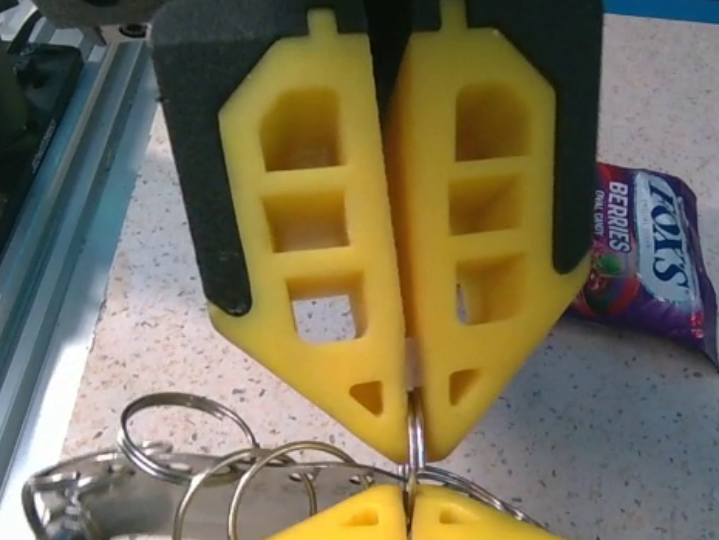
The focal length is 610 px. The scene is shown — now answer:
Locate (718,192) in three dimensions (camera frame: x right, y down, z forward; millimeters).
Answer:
(243, -53, 395)

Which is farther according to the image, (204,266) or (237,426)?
(237,426)

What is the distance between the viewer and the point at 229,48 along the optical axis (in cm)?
7.6

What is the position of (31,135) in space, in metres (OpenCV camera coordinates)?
(-0.186, -0.076, 0.358)

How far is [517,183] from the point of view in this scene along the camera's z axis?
0.085m

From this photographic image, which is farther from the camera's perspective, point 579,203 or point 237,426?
point 237,426

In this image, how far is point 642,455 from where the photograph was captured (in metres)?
0.263

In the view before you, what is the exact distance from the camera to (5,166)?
1.123 ft

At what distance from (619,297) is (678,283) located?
0.033 metres

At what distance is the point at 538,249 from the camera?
8.7cm

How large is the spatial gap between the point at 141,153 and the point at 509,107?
0.337 meters

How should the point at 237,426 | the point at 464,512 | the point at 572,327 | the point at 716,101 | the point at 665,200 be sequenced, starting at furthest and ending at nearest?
the point at 716,101, the point at 665,200, the point at 572,327, the point at 237,426, the point at 464,512

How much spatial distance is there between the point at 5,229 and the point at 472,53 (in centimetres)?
31.4

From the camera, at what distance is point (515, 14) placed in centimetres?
8.0

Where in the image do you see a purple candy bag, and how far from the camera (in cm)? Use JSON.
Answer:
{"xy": [647, 265], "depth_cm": 30.3}

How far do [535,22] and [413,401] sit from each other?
0.185 feet

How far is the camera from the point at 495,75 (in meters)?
0.081

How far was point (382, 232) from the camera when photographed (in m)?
0.083
